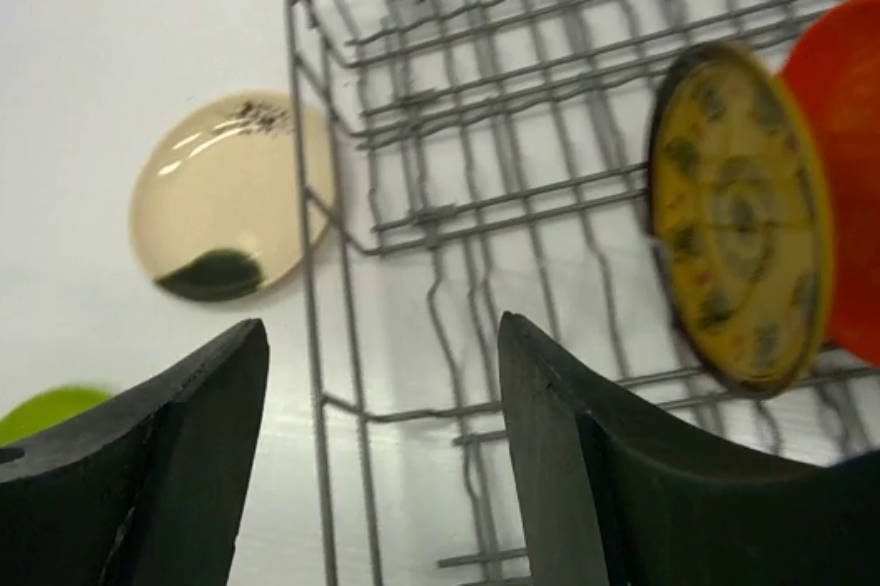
1. Which side of the photo is the orange plate at pixel x=860, y=70 on, left or right?
right
2. Would the test x > width / 2 evaluate to true for the brown gold-patterned plate at pixel x=742, y=221?
yes
